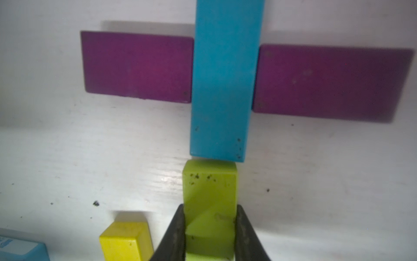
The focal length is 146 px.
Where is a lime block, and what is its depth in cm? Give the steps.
Pixel: (209, 185)
Endpoints: (183, 209), (236, 209)
Apparent span = 236 − 183 = 53 px
True span ≈ 2.8 cm
Distance = focal length × true span / apparent span = 146 × 2.8 / 53 = 7.7 cm
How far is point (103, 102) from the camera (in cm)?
9.2
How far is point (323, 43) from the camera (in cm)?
7.2
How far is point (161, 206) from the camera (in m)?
0.10
